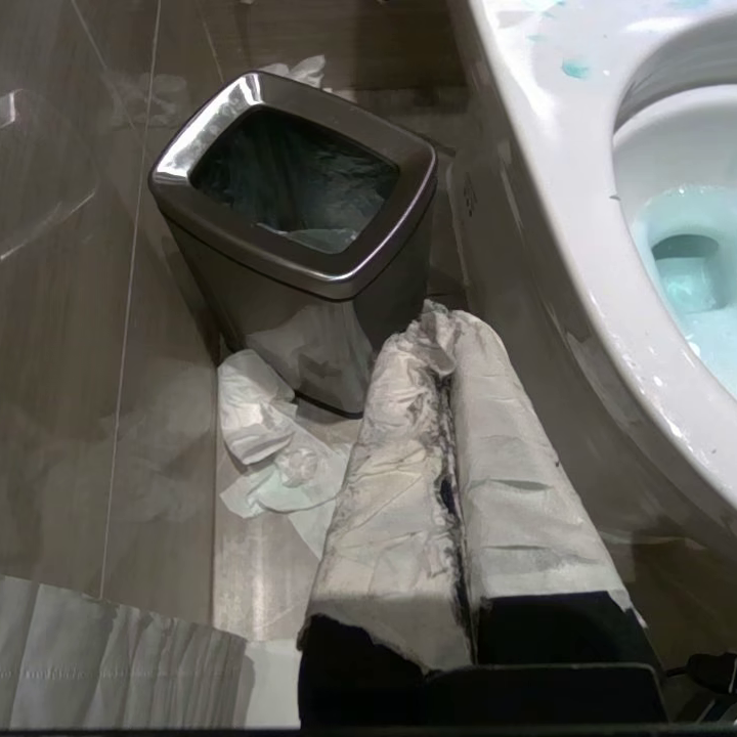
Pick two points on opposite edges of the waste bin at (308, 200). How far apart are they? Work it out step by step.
Actual size ≈ 29.4 cm
Edges: (227, 342), (361, 108)
Size in pixels = √((361 - 227)² + (342 - 108)²) = 270 px
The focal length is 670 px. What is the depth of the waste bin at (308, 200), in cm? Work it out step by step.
Depth = focal length × actual size / size in pixels = 670 × 29.4 / 270 = 73.0 cm
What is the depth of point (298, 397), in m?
0.80
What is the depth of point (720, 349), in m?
0.57
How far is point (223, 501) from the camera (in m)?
0.73
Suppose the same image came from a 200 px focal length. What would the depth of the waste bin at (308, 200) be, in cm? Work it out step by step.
Depth = focal length × actual size / size in pixels = 200 × 29.4 / 270 = 21.8 cm
